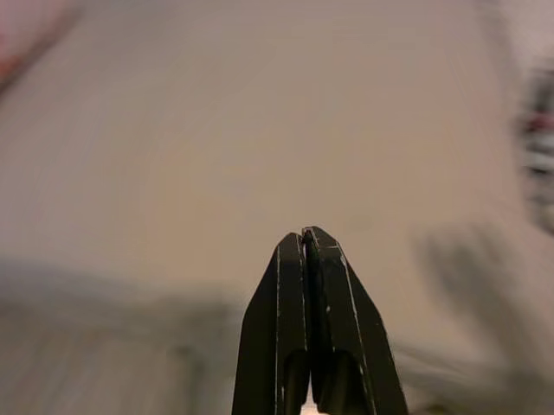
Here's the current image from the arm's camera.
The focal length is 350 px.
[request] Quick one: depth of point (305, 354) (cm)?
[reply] Roughly 6.7 cm
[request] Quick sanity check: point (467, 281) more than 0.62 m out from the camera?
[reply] No
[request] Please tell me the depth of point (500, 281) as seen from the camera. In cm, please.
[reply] Roughly 40.9 cm
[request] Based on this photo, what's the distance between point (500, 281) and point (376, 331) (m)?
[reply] Roughly 0.419 m
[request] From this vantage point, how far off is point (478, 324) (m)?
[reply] Roughly 0.384 m
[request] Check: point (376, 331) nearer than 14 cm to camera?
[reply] Yes
